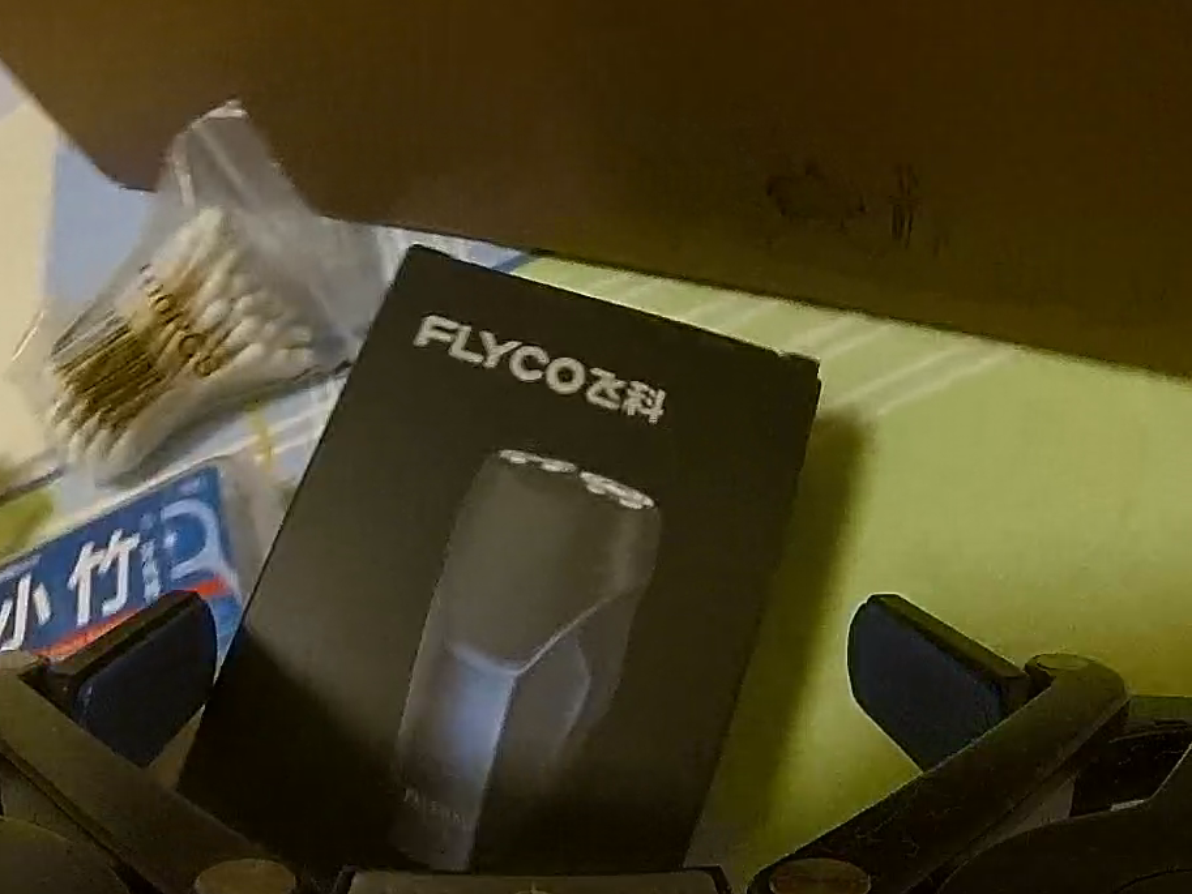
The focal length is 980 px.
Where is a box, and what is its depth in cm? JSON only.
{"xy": [494, 646], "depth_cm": 14.7}
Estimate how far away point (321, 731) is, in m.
0.14
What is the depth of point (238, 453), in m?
0.24
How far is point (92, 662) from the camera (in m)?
0.10
